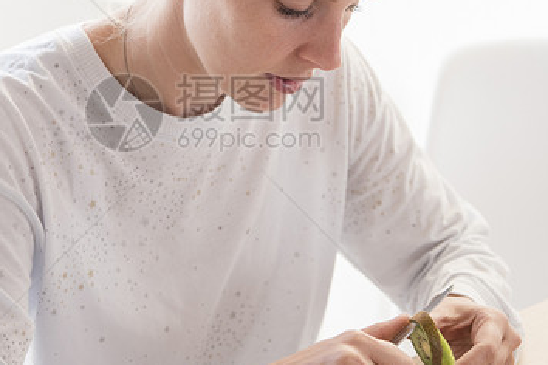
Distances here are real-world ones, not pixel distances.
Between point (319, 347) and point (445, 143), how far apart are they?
0.82 metres

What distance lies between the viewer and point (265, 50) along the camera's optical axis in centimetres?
112

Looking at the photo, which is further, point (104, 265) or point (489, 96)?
point (489, 96)

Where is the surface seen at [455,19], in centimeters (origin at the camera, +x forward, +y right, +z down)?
(226, 32, -28)

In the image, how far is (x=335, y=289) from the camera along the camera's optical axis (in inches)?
99.3

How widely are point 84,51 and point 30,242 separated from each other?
0.19 meters

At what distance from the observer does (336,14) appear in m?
1.11

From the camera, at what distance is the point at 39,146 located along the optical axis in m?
1.15

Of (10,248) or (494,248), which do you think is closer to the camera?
(10,248)

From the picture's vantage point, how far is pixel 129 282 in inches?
48.5

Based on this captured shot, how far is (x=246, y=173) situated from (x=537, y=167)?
0.62 metres

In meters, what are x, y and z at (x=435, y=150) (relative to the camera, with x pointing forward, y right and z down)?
(1.77, 0.22, -0.04)

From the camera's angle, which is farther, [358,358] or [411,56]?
[411,56]

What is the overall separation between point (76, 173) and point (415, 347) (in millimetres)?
341

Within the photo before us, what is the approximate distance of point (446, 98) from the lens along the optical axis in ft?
5.75

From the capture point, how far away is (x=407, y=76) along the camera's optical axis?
2359 millimetres

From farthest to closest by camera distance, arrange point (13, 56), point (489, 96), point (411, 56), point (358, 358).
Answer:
point (411, 56), point (489, 96), point (13, 56), point (358, 358)

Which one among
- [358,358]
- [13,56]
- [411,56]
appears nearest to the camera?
[358,358]

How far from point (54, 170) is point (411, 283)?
0.43m

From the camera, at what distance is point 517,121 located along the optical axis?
177cm

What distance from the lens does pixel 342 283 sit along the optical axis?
250 cm

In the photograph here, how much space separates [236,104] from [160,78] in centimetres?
9

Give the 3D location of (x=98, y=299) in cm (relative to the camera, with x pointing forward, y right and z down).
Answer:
(122, -16, 11)
